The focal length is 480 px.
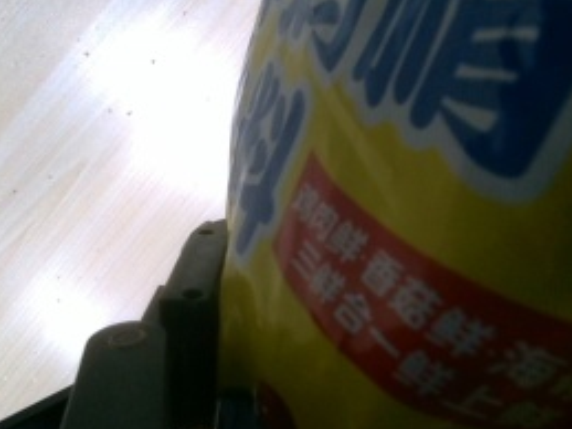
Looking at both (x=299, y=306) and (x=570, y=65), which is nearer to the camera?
(x=570, y=65)

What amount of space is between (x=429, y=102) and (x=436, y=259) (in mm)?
16

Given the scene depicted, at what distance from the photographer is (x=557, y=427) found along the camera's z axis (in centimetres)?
5.3

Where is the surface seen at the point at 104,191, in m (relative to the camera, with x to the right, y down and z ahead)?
(-0.128, -0.016, 0.337)

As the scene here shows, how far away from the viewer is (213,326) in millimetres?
87

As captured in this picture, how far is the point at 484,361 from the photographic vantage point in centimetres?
5.1

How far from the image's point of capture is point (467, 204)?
0.047m

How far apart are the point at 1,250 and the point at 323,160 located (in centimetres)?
29.1

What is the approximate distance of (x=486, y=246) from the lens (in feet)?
0.155

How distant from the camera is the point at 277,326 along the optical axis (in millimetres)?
69

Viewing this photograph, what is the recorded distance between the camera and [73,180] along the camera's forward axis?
300mm

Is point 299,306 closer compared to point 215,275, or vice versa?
point 299,306

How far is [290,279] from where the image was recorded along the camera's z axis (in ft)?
0.218

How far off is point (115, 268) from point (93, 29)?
0.846ft

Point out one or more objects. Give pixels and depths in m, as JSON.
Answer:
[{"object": "bag", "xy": [495, 235], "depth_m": 0.047}]

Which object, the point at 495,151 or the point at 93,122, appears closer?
the point at 495,151

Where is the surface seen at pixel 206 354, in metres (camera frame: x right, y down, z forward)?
(-0.014, 0.026, 0.087)

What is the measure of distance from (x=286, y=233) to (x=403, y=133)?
0.90 inches
